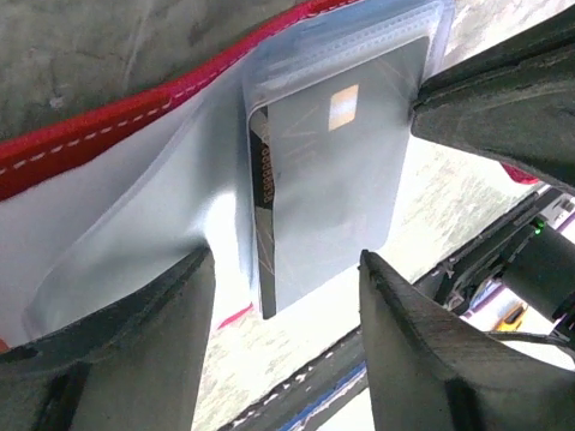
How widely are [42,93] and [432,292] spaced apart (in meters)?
0.33

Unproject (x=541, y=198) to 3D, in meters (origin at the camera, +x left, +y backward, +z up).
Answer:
(-0.214, -0.426, 0.014)

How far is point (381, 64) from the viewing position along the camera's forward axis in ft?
0.43

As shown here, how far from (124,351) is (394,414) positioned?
4.5 cm

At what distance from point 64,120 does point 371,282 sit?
7.2 centimetres

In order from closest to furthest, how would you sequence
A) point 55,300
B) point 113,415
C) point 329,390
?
1. point 113,415
2. point 55,300
3. point 329,390

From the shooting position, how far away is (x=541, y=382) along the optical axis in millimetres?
40

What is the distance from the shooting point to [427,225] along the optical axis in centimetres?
28.0

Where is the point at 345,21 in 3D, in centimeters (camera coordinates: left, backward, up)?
(-1.4, -12.4, 4.7)

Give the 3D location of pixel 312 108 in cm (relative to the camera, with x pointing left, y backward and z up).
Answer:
(-0.6, -12.6, 2.6)

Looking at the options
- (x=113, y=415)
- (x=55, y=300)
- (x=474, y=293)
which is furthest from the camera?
(x=474, y=293)

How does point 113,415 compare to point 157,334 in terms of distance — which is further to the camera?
point 157,334

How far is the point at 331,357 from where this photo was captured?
310 millimetres

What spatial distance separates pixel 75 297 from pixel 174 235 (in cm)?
2.8

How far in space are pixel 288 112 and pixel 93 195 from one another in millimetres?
47

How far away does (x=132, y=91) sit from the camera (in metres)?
0.10

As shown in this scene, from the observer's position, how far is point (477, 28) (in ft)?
0.59

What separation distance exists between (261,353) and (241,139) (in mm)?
131

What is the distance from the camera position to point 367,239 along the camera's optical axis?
0.18m

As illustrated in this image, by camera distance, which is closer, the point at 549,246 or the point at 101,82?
the point at 101,82

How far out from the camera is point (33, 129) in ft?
0.31

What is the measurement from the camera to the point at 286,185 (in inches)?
5.36

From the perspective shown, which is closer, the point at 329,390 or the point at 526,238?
the point at 329,390
